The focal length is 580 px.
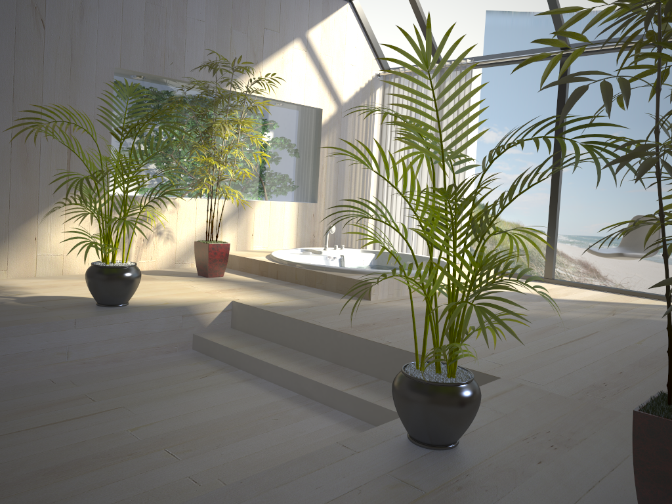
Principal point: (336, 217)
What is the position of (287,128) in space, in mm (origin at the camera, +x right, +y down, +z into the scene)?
(-475, -874, 5715)

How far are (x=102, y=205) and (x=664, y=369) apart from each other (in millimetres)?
3041

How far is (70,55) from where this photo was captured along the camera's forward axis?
4.14 metres

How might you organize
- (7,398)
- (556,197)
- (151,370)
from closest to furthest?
(7,398) → (151,370) → (556,197)

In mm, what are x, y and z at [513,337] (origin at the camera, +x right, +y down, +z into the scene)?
(941, 639, 3080)

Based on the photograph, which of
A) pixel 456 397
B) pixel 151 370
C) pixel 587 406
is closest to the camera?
pixel 456 397

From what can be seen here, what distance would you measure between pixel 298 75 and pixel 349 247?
1.87 metres

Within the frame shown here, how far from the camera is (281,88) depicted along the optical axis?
18.2 ft

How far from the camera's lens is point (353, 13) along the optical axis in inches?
244

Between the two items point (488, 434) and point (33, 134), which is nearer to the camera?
point (488, 434)

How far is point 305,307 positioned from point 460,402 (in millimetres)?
2036

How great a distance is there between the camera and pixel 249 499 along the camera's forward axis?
1336mm

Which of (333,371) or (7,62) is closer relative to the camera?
(333,371)

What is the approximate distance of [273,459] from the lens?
211 cm

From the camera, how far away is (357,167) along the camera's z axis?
643 cm

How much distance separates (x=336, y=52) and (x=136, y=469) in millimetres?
4877

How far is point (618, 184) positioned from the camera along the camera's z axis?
46.5 ft

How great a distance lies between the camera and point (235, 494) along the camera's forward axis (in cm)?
135

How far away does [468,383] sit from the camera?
163cm

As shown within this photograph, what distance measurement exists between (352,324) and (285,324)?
389mm

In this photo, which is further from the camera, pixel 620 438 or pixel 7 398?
pixel 7 398

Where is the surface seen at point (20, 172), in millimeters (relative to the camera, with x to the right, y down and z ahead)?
(-2155, -306, 3962)

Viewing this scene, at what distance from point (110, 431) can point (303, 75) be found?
4183 mm
